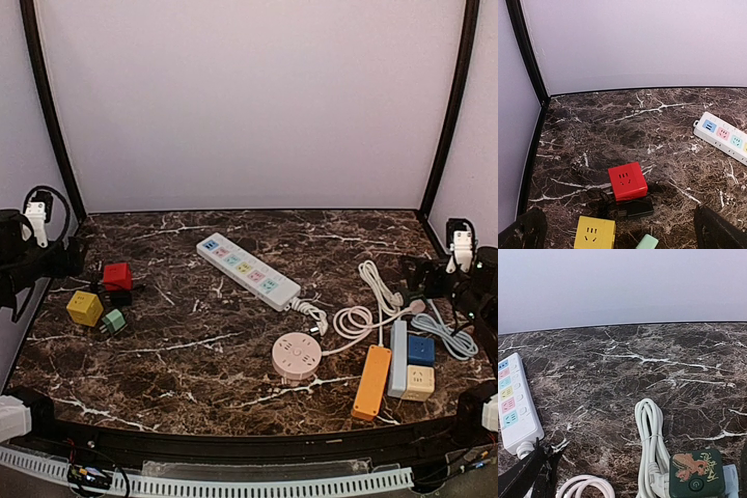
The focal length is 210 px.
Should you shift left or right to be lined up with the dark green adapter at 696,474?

Right.

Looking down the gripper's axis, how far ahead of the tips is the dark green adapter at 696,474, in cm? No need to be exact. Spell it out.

Five centimetres.

